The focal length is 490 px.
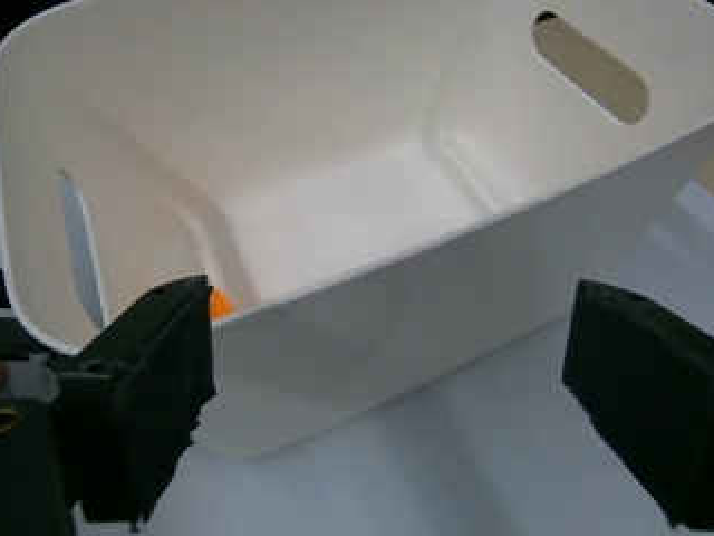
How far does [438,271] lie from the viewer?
144mm

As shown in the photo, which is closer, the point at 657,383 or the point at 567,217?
the point at 657,383

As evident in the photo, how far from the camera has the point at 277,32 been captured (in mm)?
256

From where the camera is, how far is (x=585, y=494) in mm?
230

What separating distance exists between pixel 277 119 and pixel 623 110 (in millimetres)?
292

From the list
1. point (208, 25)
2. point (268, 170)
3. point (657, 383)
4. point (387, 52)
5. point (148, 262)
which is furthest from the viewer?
point (268, 170)

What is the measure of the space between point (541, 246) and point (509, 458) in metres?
0.13

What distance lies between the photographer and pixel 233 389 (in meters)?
0.15

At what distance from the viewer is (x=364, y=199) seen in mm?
329

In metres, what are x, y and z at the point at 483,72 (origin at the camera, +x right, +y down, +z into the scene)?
(0.079, -0.122, 0.305)

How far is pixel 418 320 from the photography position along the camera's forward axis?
169mm

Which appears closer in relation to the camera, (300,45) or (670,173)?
(670,173)

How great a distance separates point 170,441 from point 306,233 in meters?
0.24

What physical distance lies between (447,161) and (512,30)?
0.307 ft

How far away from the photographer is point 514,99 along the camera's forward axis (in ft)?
0.97

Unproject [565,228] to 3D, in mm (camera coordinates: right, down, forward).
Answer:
(69, -13, 162)

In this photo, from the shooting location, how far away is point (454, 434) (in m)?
0.25

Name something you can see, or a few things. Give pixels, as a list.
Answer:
- ball [219, 304]
